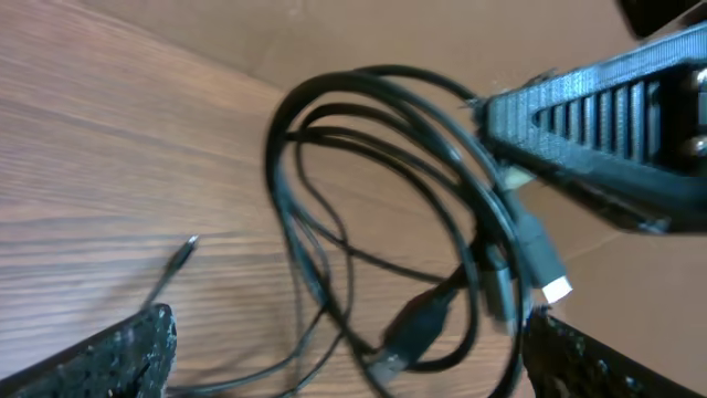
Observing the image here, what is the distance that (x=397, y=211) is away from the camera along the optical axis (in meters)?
0.575

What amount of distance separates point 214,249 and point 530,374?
0.999 feet

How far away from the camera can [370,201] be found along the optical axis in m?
0.542

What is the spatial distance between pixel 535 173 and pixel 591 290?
0.813 metres

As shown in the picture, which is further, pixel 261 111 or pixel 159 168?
pixel 261 111

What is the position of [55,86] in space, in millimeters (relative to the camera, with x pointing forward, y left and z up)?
(319, 269, 101)

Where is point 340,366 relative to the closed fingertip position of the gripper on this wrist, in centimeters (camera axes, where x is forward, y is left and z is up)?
(26.7, 1.3, -13.5)

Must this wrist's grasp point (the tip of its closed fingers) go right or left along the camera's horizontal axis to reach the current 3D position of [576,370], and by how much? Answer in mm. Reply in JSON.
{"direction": "right", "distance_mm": 48}

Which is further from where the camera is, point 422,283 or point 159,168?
point 422,283

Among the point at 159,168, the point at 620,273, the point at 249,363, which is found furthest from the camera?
the point at 620,273

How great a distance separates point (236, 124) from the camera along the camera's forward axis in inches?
17.45

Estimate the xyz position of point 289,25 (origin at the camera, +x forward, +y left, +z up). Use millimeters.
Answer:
(464, 84, 225)

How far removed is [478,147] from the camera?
0.131 metres

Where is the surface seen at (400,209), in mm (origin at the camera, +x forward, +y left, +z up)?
(584, -74, -16)

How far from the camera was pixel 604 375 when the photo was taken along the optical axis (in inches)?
2.63

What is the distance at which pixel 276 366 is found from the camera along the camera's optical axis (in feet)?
1.047

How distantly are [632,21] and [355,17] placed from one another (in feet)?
1.232

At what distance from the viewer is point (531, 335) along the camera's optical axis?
0.301ft

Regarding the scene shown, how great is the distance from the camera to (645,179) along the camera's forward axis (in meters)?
0.113

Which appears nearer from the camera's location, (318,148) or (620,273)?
(318,148)

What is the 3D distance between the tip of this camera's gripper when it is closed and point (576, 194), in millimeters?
95

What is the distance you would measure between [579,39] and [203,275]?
0.663 m

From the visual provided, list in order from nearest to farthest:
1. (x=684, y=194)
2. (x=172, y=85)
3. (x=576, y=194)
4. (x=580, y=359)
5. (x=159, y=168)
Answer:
(x=580, y=359), (x=684, y=194), (x=576, y=194), (x=159, y=168), (x=172, y=85)

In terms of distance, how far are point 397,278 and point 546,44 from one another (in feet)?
1.485

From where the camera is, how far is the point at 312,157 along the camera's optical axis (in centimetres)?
50.4

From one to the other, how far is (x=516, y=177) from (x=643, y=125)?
4.3 cm

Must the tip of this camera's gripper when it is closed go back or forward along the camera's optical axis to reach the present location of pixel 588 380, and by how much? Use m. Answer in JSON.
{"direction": "back", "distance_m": 0.024}
